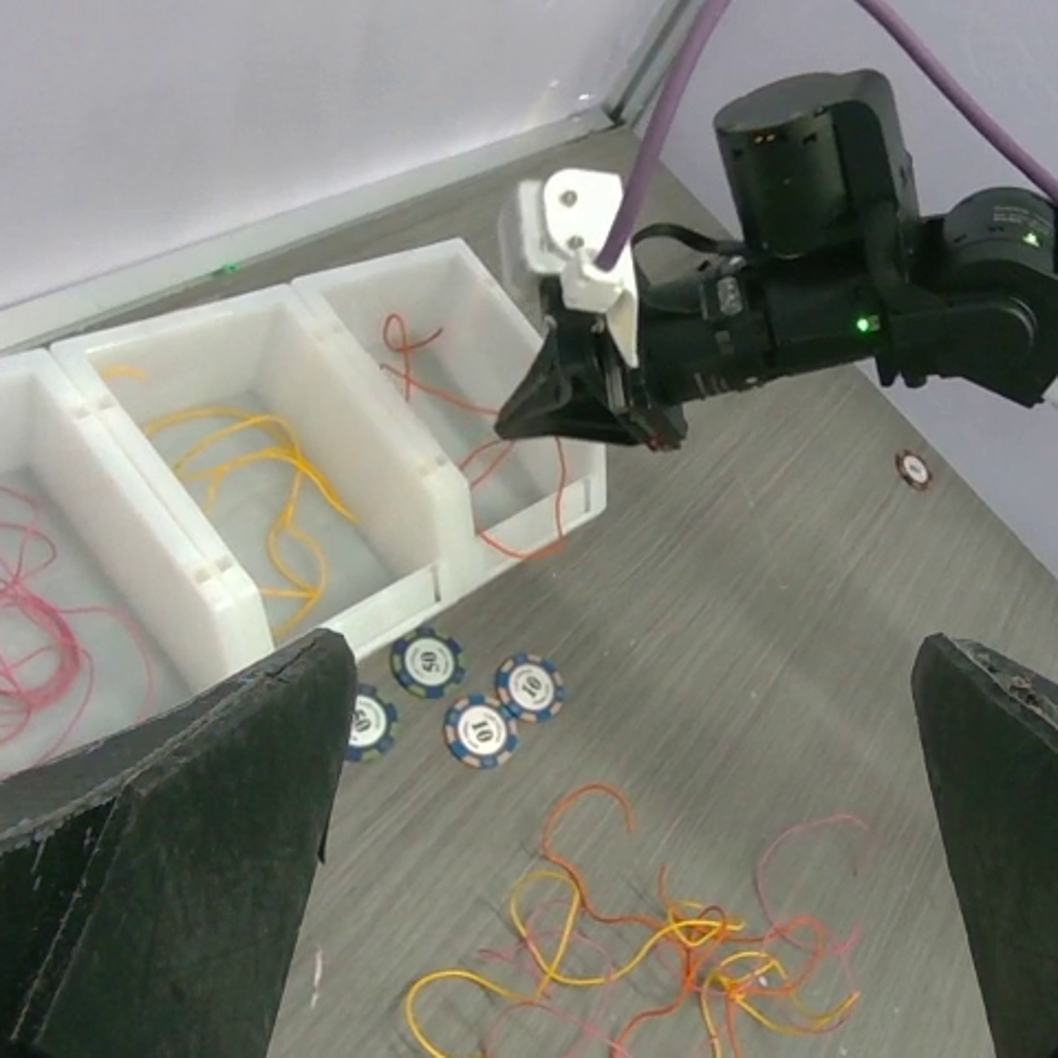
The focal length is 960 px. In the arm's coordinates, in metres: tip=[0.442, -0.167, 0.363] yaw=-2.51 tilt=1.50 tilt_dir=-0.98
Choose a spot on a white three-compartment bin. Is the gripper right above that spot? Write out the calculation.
White three-compartment bin: pixel (7, 594)
Spot straight below the gripper: (249, 995)
Gap right in the image: about -0.140 m
Gap up in the image: about 0.149 m
Image right, in the arm's axes = (cos(yaw), sin(yaw)) = (cos(-2.51), sin(-2.51)) = (-0.807, -0.590)
Image up, in the arm's axes = (-sin(yaw), cos(yaw)) = (0.590, -0.807)
Move = gap right * image right + gap up * image up = -0.140 * (-0.807, -0.590) + 0.149 * (0.590, -0.807) = (0.201, -0.038) m
New position = tip + move = (0.442, -0.167) + (0.201, -0.038) = (0.643, -0.205) m
Distance to move = sqrt(0.201^2 + (-0.038)^2) = 0.205 m
Lined up (within 0.02 m)? 0.205 >= 0.02, so no
